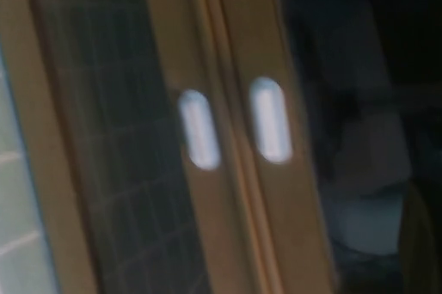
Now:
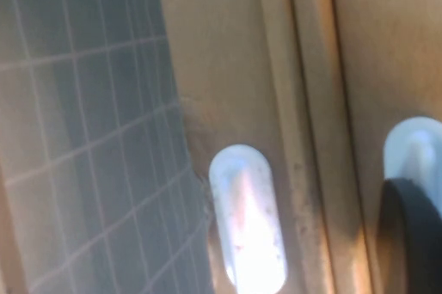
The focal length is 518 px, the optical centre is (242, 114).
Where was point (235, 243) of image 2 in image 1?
[193, 135]
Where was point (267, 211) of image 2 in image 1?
[208, 118]
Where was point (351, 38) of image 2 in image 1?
[242, 35]
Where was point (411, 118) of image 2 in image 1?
[268, 69]
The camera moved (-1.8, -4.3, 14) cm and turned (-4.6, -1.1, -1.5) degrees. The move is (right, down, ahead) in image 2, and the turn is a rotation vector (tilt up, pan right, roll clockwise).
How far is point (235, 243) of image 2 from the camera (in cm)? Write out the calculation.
In image 1: (193, 135)
Lens distortion: small
Without the rotation = (193, 135) rotated by (4.6, 1.1, 1.5) degrees = (203, 92)
Disparity in y = 92 − 243 = -151 px
Pixels from centre = 92 − 114 = -22 px
Depth = (focal length × move down − pixels from centre × move ahead) ÷ disparity = (518 × (-4.3) − (-22) × 14) ÷ (-151) = (-2227.4 − (-308)) ÷ (-151) = -1919.4 ÷ (-151) = 12.7 cm
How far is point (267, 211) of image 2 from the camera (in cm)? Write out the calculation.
In image 1: (208, 118)
Lens distortion: small
Without the rotation = (208, 118) rotated by (4.6, 1.1, 1.5) degrees = (218, 76)
Disparity in y = 76 − 211 = -135 px
Pixels from centre = 76 − 114 = -38 px
Depth = (focal length × move down − pixels from centre × move ahead) ÷ disparity = (518 × (-4.3) − (-38) × 14) ÷ (-135) = (-2227.4 − (-532)) ÷ (-135) = -1695.4 ÷ (-135) = 12.6 cm
